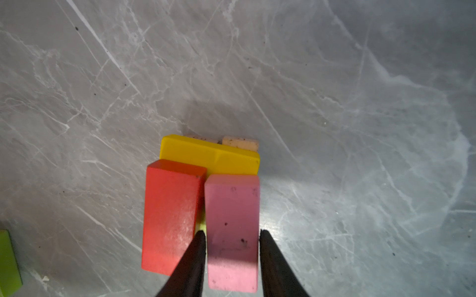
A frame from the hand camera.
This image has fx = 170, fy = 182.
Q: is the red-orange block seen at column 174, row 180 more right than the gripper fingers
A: no
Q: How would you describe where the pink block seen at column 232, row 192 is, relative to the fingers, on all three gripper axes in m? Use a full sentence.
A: The move that takes the tool tip to the pink block seen at column 232, row 192, in its own frame, is 0.001 m right, 0.030 m up and 0.003 m forward.
